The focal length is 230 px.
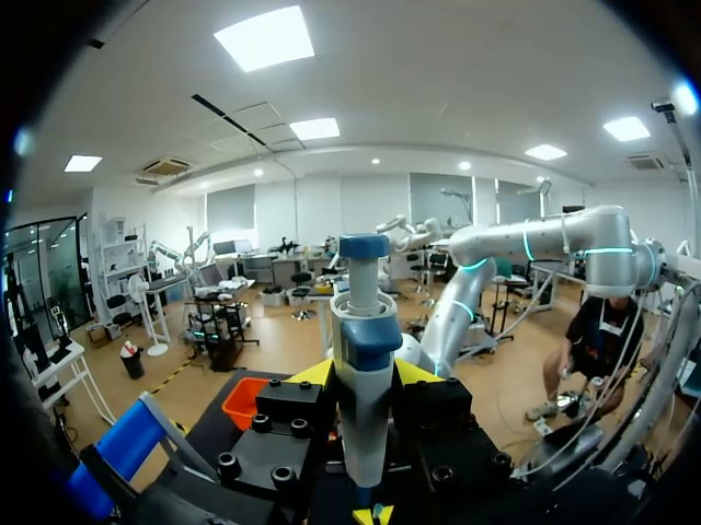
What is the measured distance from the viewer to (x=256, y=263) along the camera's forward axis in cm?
503.6

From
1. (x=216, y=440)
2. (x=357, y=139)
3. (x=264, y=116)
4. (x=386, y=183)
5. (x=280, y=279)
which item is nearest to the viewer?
(x=216, y=440)

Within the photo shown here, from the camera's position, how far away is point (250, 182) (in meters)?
4.706

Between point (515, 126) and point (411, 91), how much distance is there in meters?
1.533

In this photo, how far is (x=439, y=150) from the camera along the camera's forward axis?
330.1cm

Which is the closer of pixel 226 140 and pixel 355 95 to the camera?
pixel 355 95

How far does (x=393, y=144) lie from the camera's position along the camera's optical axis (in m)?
3.309

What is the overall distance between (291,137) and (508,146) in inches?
133.24

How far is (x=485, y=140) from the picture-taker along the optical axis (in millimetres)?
2791

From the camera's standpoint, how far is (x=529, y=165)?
10.926 feet

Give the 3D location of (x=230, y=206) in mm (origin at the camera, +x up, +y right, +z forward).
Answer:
(1732, -3358, 5071)

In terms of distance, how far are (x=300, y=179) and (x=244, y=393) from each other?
5198 mm

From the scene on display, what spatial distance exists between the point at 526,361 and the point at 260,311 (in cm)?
369.0

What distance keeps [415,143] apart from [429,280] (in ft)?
8.679

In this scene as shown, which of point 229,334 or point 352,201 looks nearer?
point 229,334

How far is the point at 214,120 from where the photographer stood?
177.6cm

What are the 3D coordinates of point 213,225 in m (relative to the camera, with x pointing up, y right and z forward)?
(1.278, -3.953, 5.157)

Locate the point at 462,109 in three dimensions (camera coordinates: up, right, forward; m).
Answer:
(1.871, 1.141, 1.977)

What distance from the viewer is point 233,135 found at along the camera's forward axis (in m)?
2.305

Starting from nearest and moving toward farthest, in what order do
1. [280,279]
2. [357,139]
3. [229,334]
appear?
[229,334]
[357,139]
[280,279]

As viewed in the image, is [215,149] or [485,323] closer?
[485,323]

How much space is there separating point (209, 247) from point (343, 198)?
122.19 inches

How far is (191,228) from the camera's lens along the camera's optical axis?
240.3 cm
